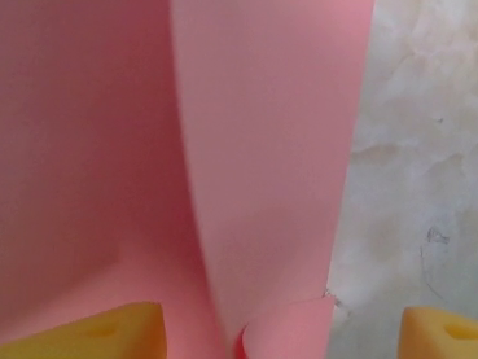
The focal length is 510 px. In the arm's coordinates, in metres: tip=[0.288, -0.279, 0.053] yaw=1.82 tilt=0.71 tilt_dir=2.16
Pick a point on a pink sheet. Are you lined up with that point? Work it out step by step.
Pink sheet: at (75, 210)
Where the gripper would land if lowered vertically: (180, 254)
Offset right in the image ≈ -0.024 m
Offset up in the image ≈ 0.016 m
Image right, in the arm's axes = (cos(yaw), sin(yaw)) = (cos(1.82), sin(1.82)) = (-0.247, 0.969)
Image up, in the arm's axes = (-sin(yaw), cos(yaw)) = (-0.969, -0.247)
Move = offset right × image right + offset up × image up = -0.024 × (-0.247, 0.969) + 0.016 × (-0.969, -0.247) = (-0.010, -0.027) m
New position = tip + move = (0.288, -0.279) + (-0.010, -0.027) = (0.278, -0.306) m
Length of the move = √((-0.010)² + (-0.027)²) = 0.029 m
Lined up (within 0.02 m)? 0.029 ≥ 0.02, so no
